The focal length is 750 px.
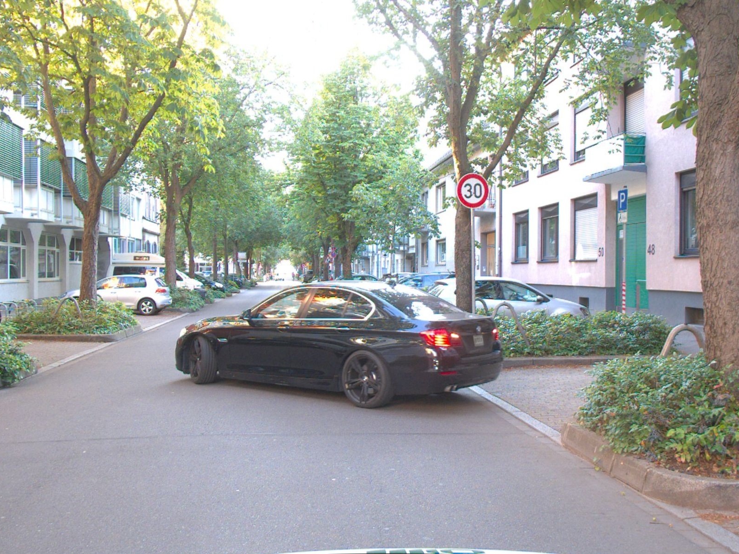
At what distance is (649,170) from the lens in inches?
742

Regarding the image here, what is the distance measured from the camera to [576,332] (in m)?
13.2

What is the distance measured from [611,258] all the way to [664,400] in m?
16.7

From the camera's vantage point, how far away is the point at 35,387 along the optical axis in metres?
10.7

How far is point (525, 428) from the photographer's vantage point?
25.4ft

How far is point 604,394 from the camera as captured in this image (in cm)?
670

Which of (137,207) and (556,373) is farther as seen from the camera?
(137,207)

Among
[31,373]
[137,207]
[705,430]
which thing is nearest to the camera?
[705,430]

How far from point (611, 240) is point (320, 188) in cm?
2369

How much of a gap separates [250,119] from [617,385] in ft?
91.7

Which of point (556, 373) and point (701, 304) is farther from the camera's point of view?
point (701, 304)

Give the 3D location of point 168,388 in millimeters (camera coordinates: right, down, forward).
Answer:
(-2729, 1450, 10217)

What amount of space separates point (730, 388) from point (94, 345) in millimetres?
14480

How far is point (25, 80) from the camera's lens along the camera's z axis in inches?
450

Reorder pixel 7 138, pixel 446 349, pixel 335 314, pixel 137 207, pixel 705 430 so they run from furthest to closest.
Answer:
pixel 137 207 → pixel 7 138 → pixel 335 314 → pixel 446 349 → pixel 705 430

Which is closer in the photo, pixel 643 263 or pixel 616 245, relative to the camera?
pixel 643 263

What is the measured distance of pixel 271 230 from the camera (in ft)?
257

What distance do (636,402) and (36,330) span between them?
593 inches

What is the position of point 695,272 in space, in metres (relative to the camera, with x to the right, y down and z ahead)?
(7.41, -0.10, 16.78)

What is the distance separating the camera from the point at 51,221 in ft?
99.6

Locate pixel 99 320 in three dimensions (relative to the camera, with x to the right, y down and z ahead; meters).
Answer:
(-6.48, 1.00, 18.04)

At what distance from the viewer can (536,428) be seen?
7.72m

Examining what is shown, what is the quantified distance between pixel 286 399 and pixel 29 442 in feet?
9.99
